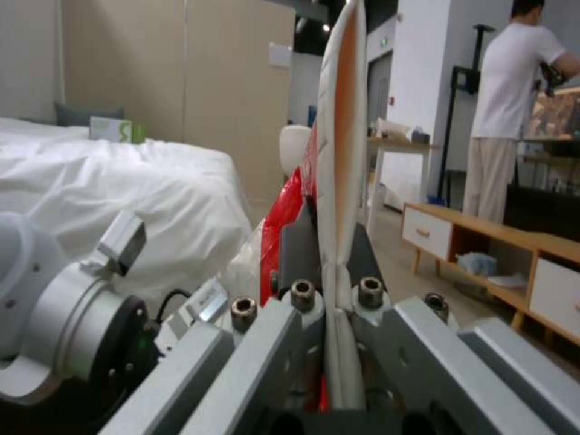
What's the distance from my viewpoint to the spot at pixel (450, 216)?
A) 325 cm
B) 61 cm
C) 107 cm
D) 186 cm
D

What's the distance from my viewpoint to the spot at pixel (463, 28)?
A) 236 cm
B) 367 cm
B

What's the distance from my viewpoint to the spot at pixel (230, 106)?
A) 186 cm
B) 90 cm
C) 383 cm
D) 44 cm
C

